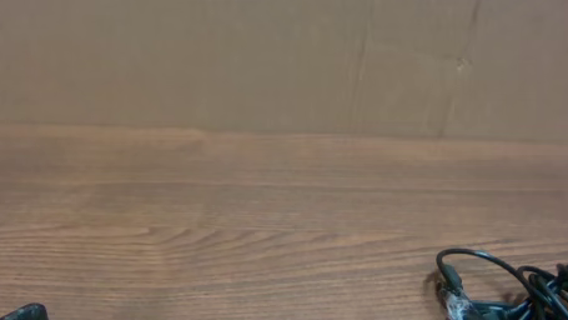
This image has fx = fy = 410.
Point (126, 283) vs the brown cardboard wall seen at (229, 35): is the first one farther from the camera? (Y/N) N
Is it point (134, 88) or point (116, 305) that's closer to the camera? point (116, 305)
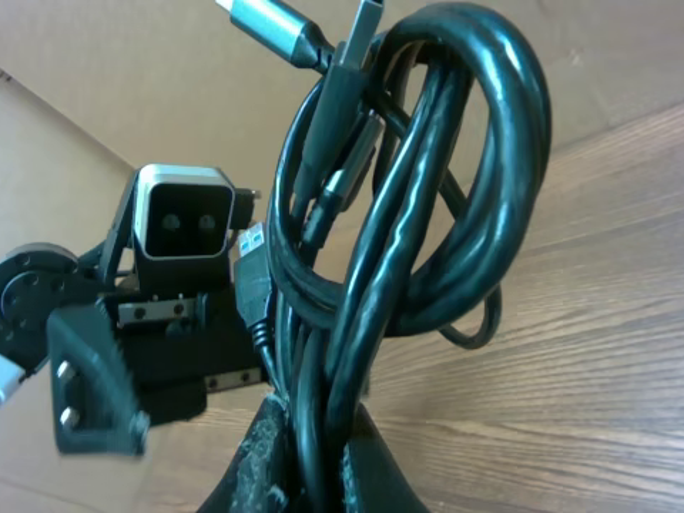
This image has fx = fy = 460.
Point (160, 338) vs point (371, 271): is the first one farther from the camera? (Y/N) Y
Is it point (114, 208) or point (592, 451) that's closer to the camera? point (592, 451)
